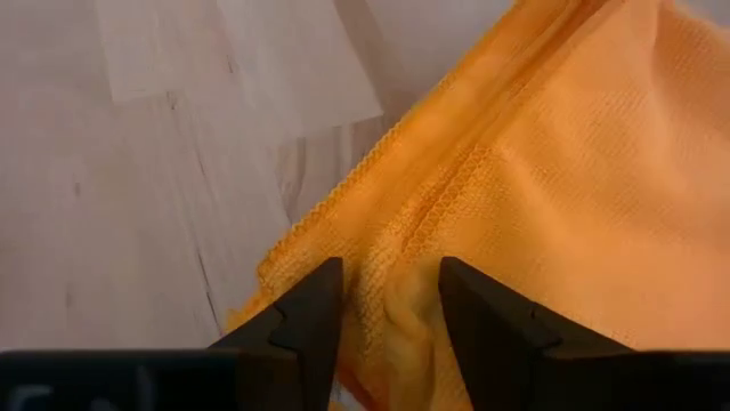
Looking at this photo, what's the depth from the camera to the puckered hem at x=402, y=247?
The camera is 10.8cm from the puckered hem at x=402, y=247.
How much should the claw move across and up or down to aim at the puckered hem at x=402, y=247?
About 0.0cm to the right and 0.7cm up.
